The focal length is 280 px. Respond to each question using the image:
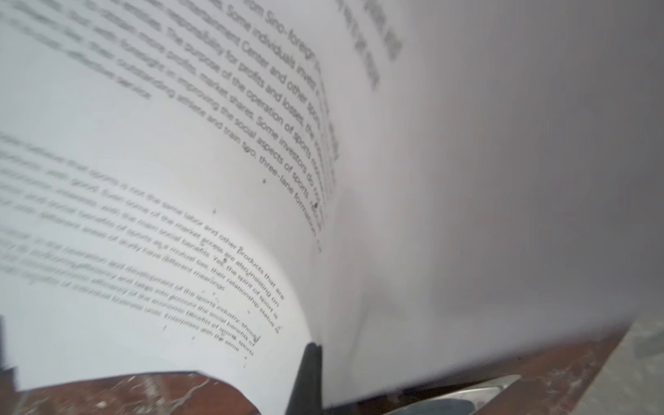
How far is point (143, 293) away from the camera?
0.130 m

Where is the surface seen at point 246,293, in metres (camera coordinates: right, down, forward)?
(-0.045, 0.042, 0.146)

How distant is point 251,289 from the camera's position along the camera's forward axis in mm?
145

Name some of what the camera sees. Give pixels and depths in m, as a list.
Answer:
- top sheet [189,163]: 0.108 m

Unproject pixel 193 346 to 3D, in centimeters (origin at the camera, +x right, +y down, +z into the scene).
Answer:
(-8.3, 7.8, 16.4)

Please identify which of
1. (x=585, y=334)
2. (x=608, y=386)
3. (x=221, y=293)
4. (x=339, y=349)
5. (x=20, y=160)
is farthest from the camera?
(x=608, y=386)

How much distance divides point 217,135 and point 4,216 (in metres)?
0.085

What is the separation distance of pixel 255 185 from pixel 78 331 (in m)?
0.114

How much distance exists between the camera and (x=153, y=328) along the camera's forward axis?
0.473 feet

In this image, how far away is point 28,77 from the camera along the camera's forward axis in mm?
84

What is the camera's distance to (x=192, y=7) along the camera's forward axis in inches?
3.39

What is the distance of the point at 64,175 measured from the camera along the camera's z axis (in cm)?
9.9

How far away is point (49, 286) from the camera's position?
0.116 m

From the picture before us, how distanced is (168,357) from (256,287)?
7.8cm

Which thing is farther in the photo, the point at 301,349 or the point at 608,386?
the point at 608,386

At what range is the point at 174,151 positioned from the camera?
0.343 feet

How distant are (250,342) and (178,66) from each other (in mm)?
142

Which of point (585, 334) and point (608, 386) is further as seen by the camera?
point (608, 386)
